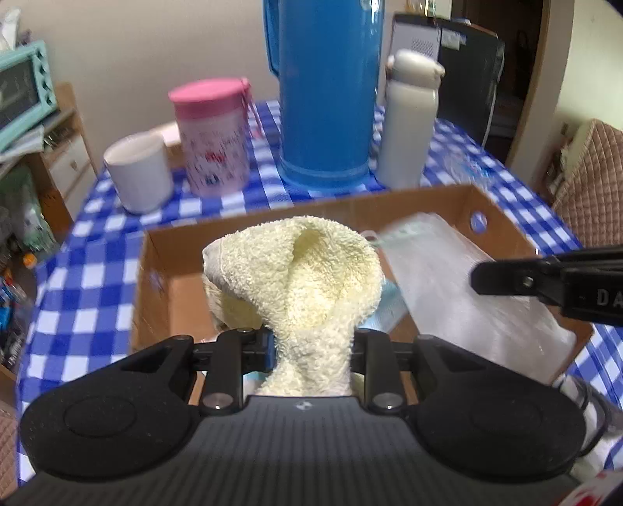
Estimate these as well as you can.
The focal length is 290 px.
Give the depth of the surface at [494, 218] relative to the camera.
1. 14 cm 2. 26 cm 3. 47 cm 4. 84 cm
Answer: 2
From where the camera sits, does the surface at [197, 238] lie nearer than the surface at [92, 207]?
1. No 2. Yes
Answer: 2
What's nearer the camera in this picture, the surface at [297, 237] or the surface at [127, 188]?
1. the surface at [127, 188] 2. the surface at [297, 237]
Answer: 2
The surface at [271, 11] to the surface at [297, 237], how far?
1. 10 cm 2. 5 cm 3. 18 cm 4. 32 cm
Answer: 4
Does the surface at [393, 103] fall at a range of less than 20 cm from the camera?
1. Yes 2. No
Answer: 2
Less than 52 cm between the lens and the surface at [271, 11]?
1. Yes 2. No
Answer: 1
